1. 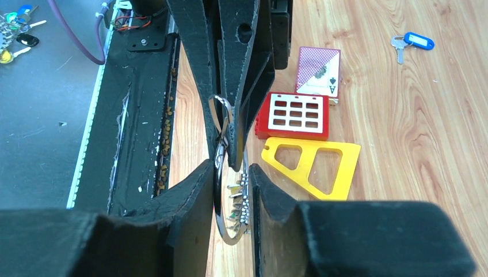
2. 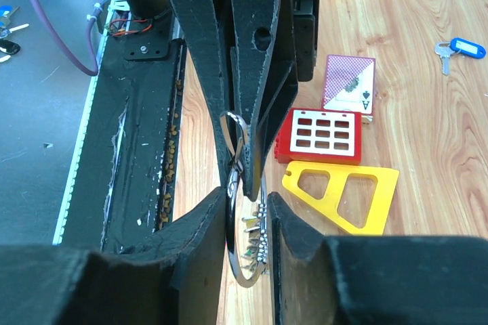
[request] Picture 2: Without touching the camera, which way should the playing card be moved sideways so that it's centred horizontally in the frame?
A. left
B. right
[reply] A. left
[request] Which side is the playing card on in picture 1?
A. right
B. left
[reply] A. right
